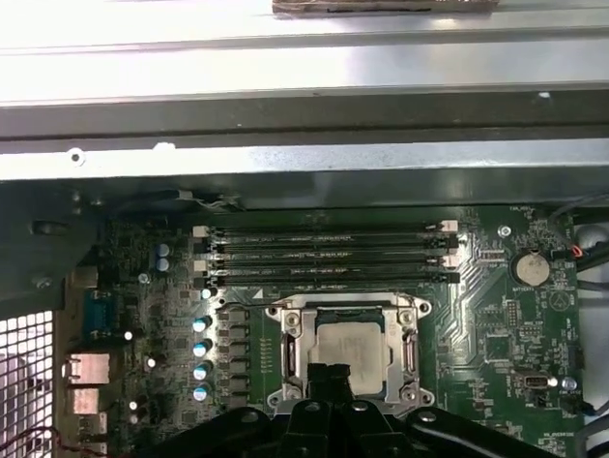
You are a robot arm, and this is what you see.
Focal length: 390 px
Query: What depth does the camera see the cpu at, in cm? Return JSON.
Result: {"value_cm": 22.9}
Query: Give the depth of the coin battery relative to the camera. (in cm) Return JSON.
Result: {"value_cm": 23.3}
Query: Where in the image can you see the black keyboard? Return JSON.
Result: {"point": null}
